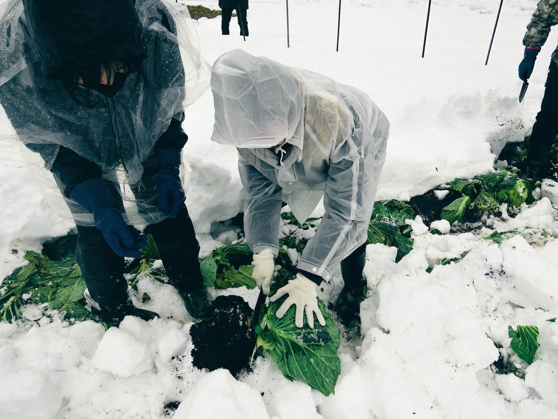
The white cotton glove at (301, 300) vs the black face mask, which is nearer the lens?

I'd say the black face mask.

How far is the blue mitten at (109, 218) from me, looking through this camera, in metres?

Estimated at 1.23 metres.

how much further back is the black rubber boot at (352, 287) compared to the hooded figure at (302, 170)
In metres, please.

The black rubber boot at (352, 287) is 0.25 metres farther back.

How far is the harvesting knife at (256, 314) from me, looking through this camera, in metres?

Close to 1.42 metres.

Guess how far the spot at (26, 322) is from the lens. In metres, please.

Looks like 1.54 metres.

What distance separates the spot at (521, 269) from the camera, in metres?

Estimated at 1.46 metres.

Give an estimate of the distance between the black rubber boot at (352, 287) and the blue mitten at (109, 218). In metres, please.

Just about 0.97 metres.

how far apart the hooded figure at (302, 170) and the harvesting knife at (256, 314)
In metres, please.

It comes to 0.55 metres.

